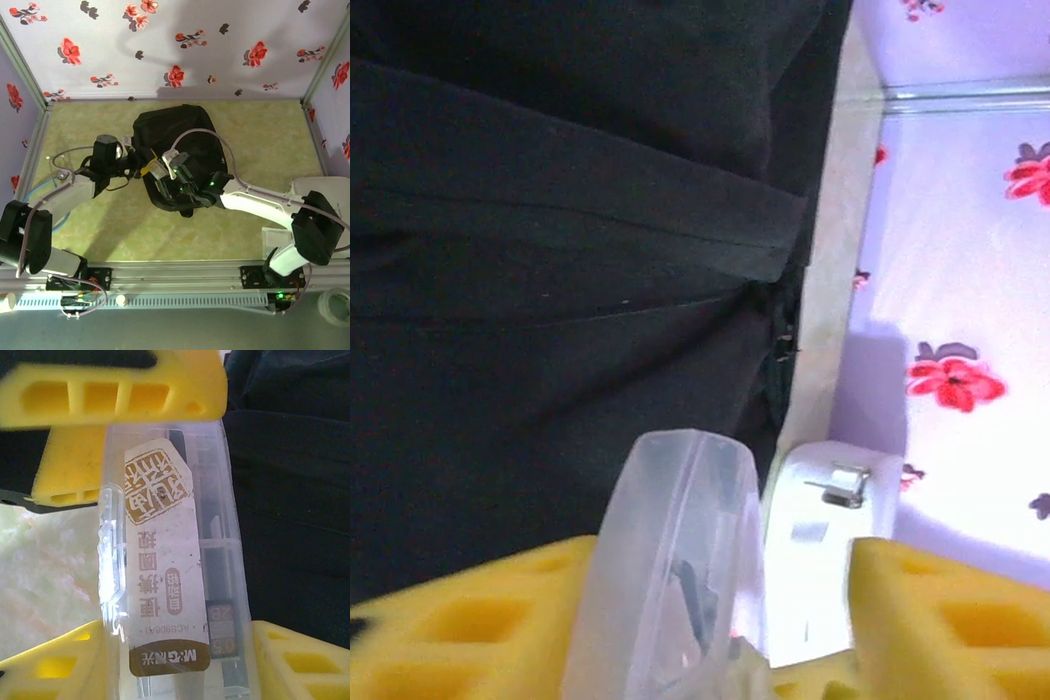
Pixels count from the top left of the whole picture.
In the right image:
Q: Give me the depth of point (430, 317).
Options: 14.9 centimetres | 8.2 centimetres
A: 14.9 centimetres
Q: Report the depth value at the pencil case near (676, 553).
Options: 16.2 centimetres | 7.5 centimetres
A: 7.5 centimetres
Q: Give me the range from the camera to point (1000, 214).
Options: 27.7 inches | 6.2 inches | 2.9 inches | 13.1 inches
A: 27.7 inches
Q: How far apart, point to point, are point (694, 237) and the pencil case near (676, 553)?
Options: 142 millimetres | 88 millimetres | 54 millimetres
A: 142 millimetres
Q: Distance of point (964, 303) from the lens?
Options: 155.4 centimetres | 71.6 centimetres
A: 71.6 centimetres
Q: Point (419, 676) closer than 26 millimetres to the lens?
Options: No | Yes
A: No
